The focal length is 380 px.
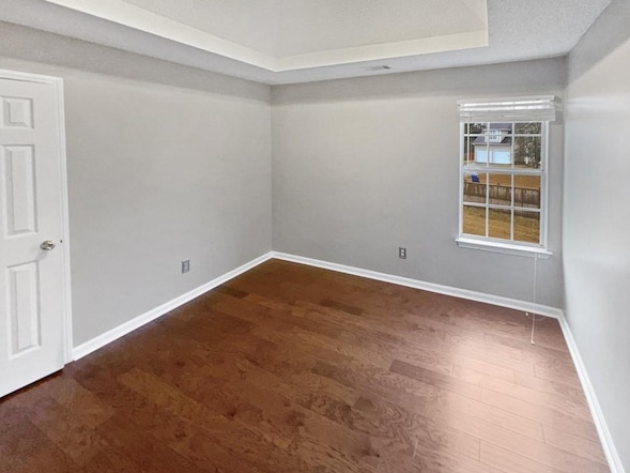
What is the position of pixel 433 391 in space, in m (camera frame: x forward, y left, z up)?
(2.50, -0.76, -0.99)

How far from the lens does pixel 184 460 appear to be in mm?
1940

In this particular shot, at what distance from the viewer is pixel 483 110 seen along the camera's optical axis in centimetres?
354

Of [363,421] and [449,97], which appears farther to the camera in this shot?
[449,97]

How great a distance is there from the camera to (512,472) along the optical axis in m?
1.89

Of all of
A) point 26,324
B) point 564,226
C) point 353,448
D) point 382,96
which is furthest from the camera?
point 382,96

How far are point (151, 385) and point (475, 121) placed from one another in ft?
11.4

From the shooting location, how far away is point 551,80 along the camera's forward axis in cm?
327

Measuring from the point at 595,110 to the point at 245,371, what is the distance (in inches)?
109

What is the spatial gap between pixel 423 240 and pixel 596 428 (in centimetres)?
225

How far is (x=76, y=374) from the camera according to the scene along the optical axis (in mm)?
2635

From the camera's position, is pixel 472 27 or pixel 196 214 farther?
pixel 196 214

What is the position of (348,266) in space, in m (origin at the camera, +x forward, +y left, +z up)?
(4.64, -0.40, -0.37)

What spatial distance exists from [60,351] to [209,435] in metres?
1.36

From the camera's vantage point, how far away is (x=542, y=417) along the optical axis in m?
2.25

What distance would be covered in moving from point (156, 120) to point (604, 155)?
3203mm

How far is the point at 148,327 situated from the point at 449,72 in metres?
3.62

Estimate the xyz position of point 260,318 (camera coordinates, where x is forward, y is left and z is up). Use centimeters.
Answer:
(350, 50, -75)

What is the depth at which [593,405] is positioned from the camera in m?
2.28

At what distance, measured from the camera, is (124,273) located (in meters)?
3.14

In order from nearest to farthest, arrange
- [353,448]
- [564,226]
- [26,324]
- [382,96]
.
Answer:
[353,448] < [26,324] < [564,226] < [382,96]

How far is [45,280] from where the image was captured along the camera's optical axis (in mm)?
2558

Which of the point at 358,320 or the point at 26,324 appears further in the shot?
the point at 358,320
